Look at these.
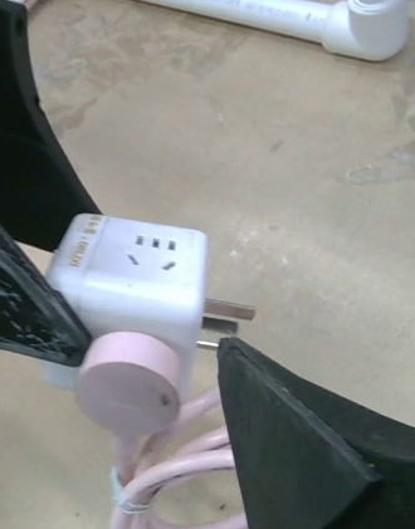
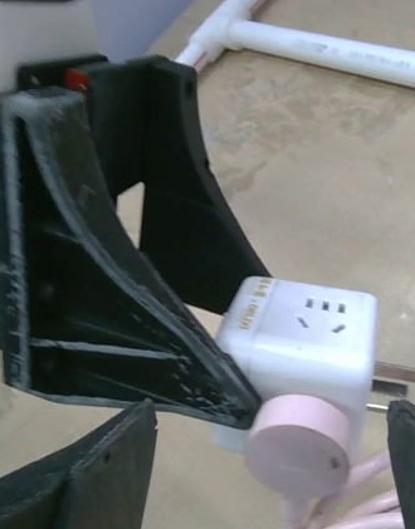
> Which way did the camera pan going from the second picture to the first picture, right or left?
right
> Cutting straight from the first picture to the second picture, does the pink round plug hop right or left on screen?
right
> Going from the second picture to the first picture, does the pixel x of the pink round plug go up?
no
